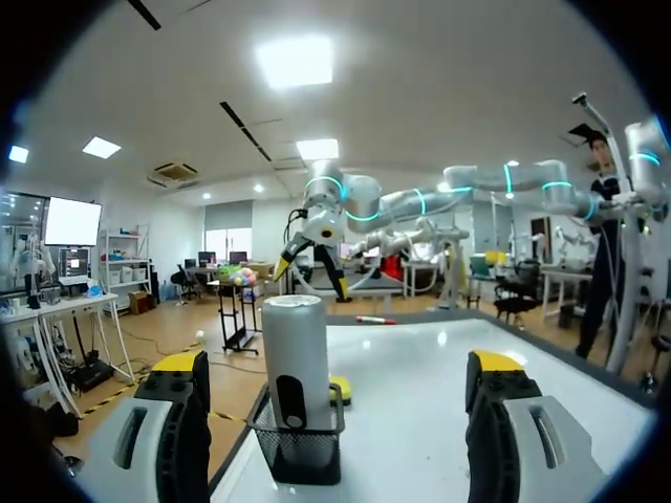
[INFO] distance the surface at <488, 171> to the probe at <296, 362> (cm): 82.3
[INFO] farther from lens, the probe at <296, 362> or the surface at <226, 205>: surface at <226, 205>
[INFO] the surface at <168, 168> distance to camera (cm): 274.2
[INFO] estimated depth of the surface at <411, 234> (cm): 162.5
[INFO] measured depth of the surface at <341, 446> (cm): 19.7
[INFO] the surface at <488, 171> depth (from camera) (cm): 61.5
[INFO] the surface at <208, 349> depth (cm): 198.2
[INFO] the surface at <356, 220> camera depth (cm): 62.7
